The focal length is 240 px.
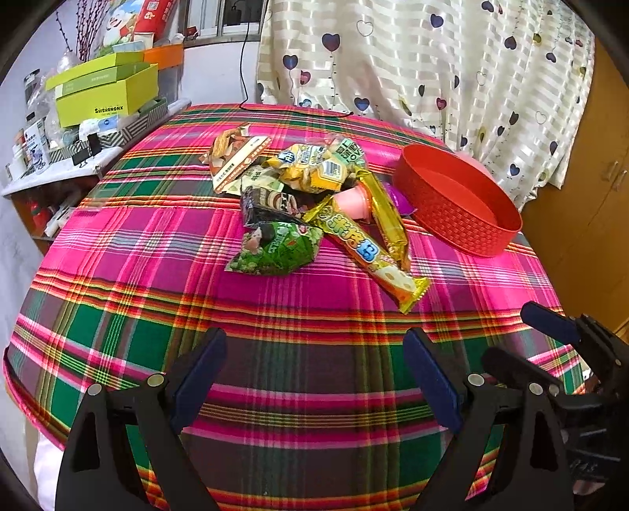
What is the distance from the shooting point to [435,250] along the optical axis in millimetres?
256

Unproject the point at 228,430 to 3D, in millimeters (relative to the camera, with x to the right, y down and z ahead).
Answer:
(-54, 106, 120)

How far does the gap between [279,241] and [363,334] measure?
98 mm

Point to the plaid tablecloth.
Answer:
(274, 393)

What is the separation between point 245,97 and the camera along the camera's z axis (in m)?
0.625

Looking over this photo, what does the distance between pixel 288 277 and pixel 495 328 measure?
8.80 inches

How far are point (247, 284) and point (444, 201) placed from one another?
22.4cm

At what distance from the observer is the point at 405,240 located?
205mm

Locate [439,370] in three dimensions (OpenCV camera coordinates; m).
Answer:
(0.048, 0.040, 0.075)

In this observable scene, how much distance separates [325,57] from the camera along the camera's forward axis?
528 millimetres

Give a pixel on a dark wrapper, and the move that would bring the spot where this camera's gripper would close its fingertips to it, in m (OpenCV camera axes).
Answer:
(267, 204), offset (-0.043, -0.091, 0.092)

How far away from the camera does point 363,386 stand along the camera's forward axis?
0.153 meters

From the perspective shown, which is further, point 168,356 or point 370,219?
point 370,219

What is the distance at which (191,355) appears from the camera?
82 millimetres

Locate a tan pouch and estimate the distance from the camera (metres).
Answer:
[232, 157], 0.254 metres

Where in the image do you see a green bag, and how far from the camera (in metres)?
[277, 247], 0.188 metres

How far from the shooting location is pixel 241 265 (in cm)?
17.3

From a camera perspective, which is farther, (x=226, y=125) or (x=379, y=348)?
(x=226, y=125)

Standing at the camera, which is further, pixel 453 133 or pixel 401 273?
pixel 453 133

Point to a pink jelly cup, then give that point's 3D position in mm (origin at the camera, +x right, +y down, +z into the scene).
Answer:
[355, 202], at (44, -62, 236)

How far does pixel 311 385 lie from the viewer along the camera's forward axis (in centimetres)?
15.0

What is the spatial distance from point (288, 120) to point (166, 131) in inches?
10.68
